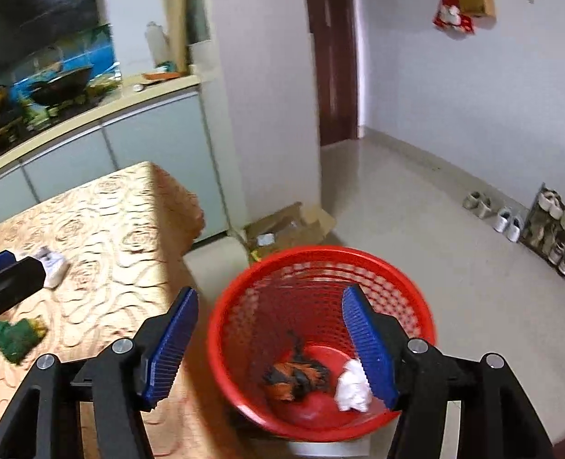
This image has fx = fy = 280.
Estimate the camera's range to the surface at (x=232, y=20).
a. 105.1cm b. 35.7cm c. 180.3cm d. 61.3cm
d.
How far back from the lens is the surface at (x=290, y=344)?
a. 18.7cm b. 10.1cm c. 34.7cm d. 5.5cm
c.
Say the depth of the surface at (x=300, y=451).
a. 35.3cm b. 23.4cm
a.
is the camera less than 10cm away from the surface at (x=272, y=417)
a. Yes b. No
b.
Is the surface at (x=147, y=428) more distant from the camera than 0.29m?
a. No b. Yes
a.
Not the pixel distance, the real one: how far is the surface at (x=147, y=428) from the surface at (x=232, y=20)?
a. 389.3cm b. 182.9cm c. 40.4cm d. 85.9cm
d.
